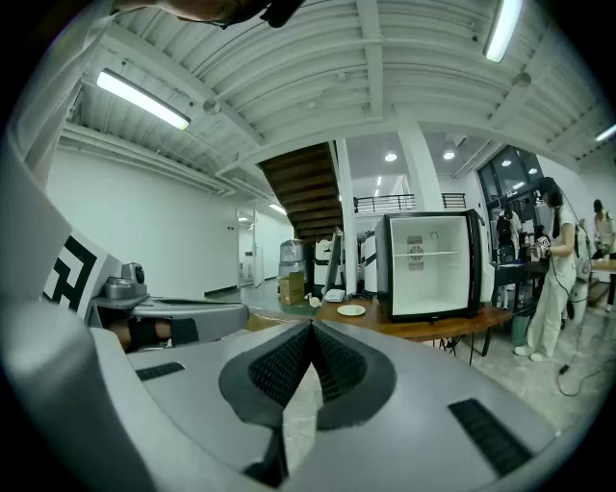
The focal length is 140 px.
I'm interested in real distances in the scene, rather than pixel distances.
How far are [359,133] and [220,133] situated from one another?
243.5cm

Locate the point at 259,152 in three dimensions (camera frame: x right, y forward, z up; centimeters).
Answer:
(-94.3, 237.6, 183.7)

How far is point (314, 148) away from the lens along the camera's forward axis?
2550 millimetres

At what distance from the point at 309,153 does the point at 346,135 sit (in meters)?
0.832

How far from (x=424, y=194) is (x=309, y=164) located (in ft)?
7.642

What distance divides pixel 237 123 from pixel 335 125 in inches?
60.24

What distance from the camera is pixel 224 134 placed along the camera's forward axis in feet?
6.619

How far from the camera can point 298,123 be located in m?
2.055

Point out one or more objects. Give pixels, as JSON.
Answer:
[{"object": "open mini fridge", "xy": [429, 267]}]

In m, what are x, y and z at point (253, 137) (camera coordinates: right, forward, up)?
(-0.966, 2.073, 1.937)

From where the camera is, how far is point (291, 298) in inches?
108.53

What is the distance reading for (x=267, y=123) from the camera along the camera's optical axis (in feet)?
6.532

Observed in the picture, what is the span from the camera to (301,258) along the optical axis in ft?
11.109

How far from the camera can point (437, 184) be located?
139.1cm

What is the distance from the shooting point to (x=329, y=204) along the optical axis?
3570 mm
